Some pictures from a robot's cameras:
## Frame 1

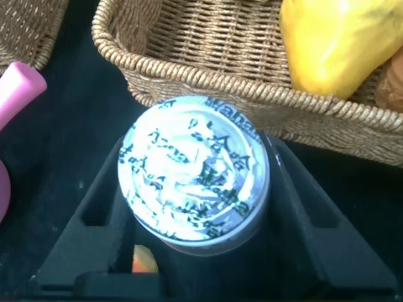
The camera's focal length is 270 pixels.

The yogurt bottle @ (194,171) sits 0.086 meters from the camera.
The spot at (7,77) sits 0.149 meters from the camera.
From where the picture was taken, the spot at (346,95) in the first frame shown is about 0.161 meters away.
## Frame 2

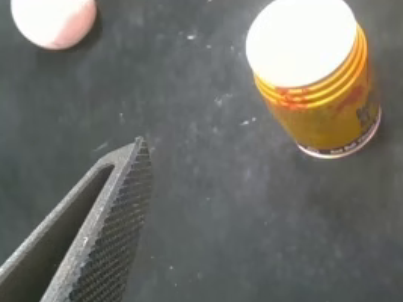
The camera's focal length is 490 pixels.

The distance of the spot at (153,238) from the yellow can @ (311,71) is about 0.175 meters.
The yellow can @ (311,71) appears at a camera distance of 0.246 meters.
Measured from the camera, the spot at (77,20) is 0.450 meters away.
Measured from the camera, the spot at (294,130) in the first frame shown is 0.181 meters away.
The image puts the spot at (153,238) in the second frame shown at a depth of 0.357 meters.
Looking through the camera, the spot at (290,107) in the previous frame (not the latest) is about 0.145 meters away.
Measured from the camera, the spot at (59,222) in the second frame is 0.103 meters away.
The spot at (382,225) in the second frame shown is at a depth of 0.285 meters.
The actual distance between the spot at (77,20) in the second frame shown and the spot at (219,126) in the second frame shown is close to 0.169 meters.
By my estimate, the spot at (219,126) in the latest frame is 0.369 meters from the camera.
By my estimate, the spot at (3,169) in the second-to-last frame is 0.200 meters from the camera.
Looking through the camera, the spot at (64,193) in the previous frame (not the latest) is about 0.200 meters away.
